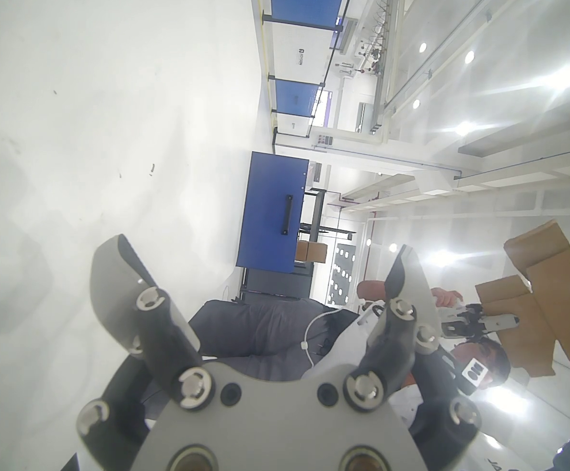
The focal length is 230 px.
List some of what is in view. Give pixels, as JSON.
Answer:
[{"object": "carton", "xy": [537, 302]}]

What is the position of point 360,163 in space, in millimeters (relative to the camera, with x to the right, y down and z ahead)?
(1883, -1798, 5695)

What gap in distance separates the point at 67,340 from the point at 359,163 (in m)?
6.232

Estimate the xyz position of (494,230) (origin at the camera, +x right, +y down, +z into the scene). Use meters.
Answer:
(4.265, -0.105, 4.487)

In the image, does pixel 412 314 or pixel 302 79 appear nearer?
pixel 412 314

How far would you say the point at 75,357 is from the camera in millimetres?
142

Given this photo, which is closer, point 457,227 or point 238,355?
point 238,355

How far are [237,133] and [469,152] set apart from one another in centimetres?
609.1

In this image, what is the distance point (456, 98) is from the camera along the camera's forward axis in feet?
14.687

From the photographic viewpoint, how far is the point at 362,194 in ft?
24.293

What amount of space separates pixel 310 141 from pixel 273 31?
2.767 metres

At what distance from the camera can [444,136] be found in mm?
4816

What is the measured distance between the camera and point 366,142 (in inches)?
220.48

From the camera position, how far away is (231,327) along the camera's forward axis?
923mm

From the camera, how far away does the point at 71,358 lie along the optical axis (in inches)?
5.43

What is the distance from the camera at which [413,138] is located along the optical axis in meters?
5.574

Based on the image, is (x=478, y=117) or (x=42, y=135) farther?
(x=478, y=117)

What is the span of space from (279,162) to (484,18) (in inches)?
201.52
